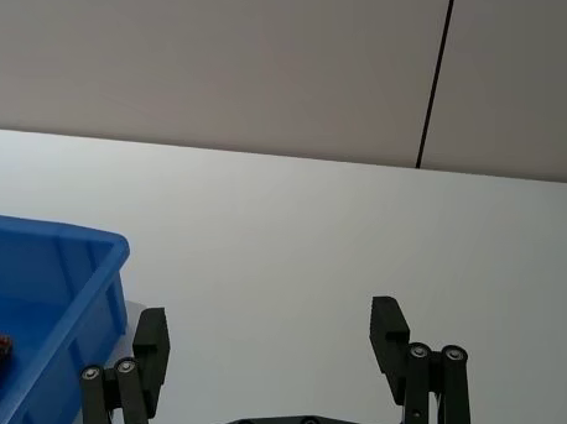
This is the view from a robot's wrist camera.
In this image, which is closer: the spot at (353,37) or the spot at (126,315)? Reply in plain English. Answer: The spot at (126,315), it seems.
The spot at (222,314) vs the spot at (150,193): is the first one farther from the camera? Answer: No.
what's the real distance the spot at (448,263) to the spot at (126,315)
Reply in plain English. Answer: Close to 26.1 centimetres.
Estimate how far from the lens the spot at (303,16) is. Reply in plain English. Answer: Close to 47.5 centimetres.
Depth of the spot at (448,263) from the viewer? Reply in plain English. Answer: Estimated at 41.6 centimetres.
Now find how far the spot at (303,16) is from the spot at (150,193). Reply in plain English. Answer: Looks like 23.4 centimetres.
